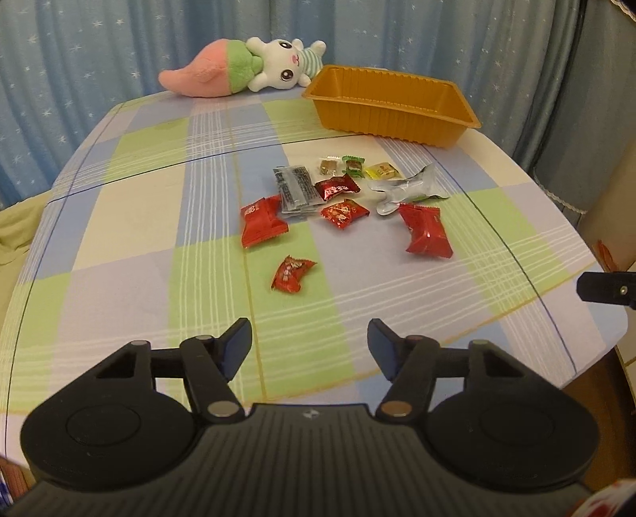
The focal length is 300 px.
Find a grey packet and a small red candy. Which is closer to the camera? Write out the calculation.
Grey packet: at (296, 187), depth: about 32.8 cm
Small red candy: at (291, 273), depth: about 26.1 cm
Depths: 26.1 < 32.8
Answer: small red candy
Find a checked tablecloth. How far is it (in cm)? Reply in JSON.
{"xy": [139, 239], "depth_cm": 30.9}
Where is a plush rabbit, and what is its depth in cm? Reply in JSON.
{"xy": [239, 70], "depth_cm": 51.0}
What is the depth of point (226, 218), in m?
0.329
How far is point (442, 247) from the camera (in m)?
0.274
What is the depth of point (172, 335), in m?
0.235
